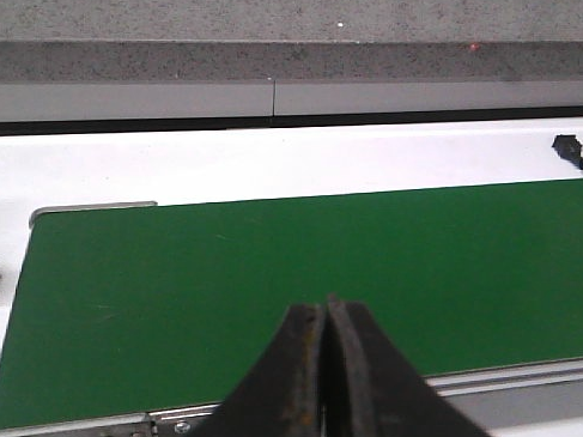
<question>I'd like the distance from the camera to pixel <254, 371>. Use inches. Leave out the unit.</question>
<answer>3.4</answer>
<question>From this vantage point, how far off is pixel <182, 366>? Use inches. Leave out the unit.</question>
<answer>12.5</answer>
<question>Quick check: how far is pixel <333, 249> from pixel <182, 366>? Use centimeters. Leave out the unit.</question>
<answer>12.1</answer>
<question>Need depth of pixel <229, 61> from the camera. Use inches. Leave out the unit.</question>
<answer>20.9</answer>
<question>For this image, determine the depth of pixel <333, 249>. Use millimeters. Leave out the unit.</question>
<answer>381</answer>
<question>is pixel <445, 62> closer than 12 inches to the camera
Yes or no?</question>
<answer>no</answer>
